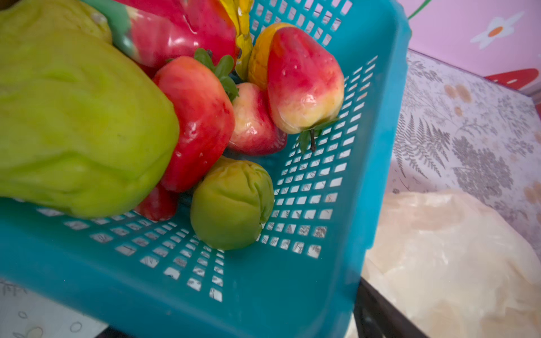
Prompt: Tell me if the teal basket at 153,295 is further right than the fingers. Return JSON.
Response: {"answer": false}

